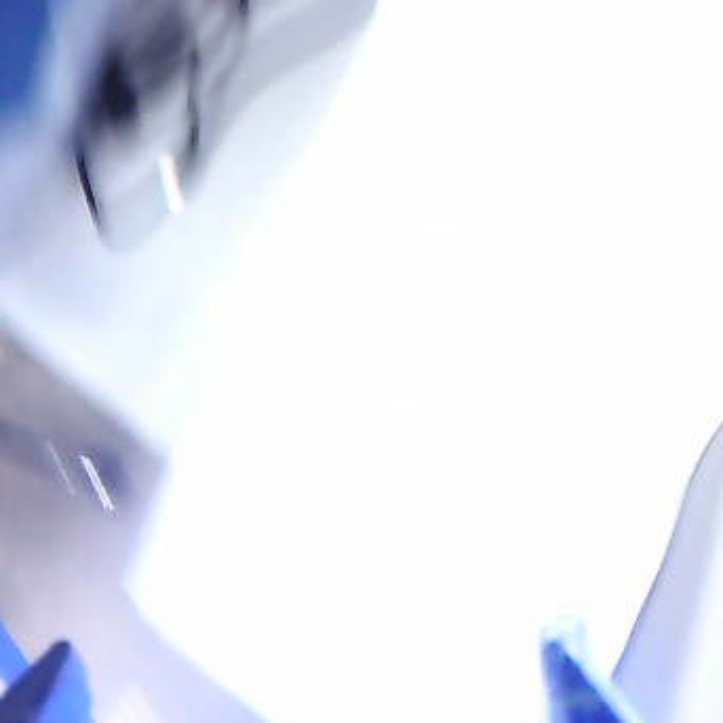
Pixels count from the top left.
(1) I need the approach-axis distance from the fingertips to the wrinkled paper at <559, 300>.
Solution: Approx. 18.8 centimetres.
(2) how far is the wrinkled paper at <559, 300> off the gripper centerline, left or right?
Solution: Right by 5.4 centimetres.
